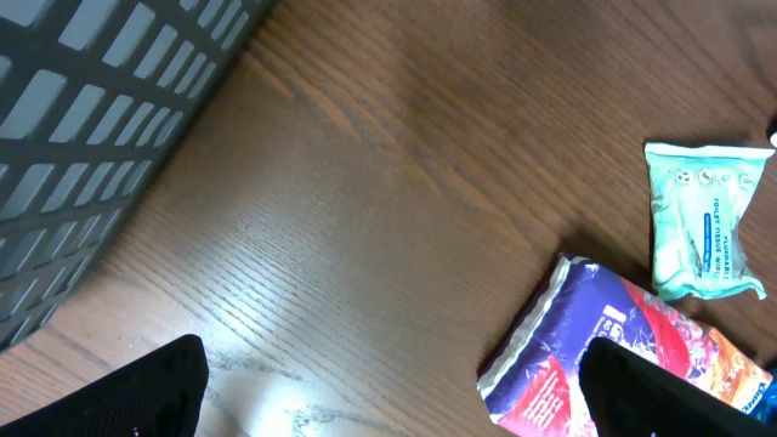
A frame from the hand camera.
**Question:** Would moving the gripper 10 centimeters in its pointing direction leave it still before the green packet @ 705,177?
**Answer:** Yes.

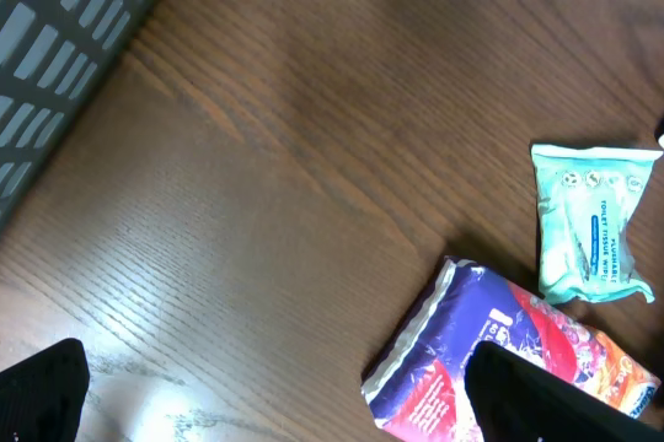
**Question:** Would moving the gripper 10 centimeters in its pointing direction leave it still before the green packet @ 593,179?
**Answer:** Yes.

